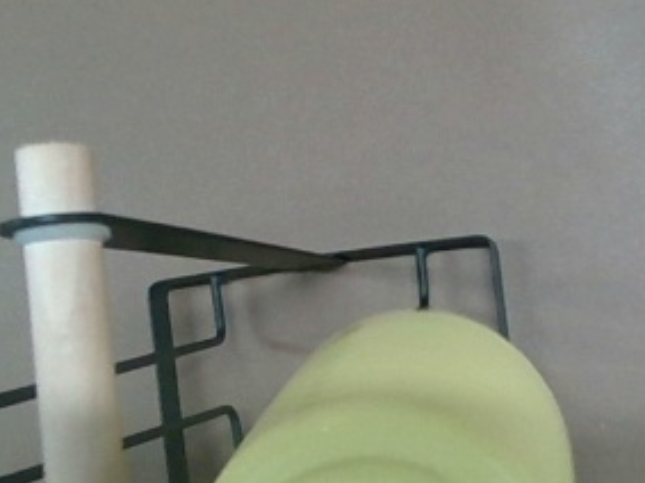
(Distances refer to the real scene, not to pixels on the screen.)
| straight-line distance point (x=213, y=119) to point (x=502, y=342) | 18.4 centimeters |
| estimated depth of point (x=623, y=440) | 29.8 centimeters |
| depth at point (x=213, y=119) | 35.3 centimeters |
| camera distance difference point (x=502, y=342) vs point (x=53, y=153) | 4.2 centimeters |
| estimated 3D distance, point (x=53, y=153) to point (x=71, y=62) | 22.4 centimeters |
| depth at point (x=543, y=124) | 31.4 centimeters |
